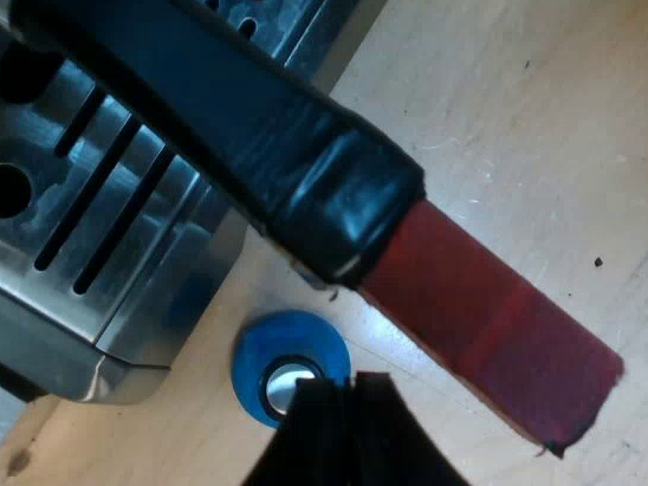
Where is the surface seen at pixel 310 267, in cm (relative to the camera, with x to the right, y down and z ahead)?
(-0.2, 0.4, 11.6)

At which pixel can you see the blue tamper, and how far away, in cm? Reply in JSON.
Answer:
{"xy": [290, 364], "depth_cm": 24.2}

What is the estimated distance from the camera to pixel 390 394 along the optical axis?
0.342ft

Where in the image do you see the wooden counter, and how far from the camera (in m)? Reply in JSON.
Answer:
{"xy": [537, 109], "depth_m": 0.324}

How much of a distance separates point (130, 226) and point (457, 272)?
0.163 meters

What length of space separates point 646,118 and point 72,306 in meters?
0.256

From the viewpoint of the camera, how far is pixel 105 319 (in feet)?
0.824

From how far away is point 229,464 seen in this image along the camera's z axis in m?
0.306

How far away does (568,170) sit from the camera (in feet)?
1.058

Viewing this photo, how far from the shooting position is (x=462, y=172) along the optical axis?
32.0cm

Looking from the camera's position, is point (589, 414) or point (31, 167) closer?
point (589, 414)

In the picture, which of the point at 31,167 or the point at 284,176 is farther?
the point at 31,167

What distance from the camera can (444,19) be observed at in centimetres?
32.4

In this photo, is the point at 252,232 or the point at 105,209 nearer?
the point at 105,209

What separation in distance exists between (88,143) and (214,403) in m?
0.122

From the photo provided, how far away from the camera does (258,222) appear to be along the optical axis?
119mm

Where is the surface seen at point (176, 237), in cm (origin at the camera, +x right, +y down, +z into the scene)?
(-5.2, -0.2, 25.6)

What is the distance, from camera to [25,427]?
0.895 feet

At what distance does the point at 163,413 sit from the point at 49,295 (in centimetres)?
8.2

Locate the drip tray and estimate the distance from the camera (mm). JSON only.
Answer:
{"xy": [88, 201], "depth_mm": 253}
